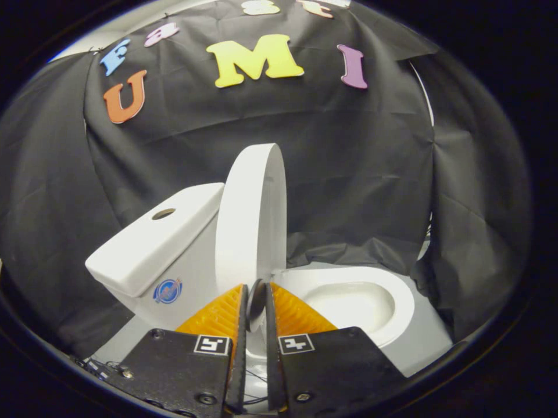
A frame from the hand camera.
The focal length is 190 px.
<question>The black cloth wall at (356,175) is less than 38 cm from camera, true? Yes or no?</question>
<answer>no</answer>
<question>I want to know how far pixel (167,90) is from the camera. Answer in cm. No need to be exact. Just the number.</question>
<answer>63</answer>
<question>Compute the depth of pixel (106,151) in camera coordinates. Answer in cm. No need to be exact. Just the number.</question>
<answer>70</answer>
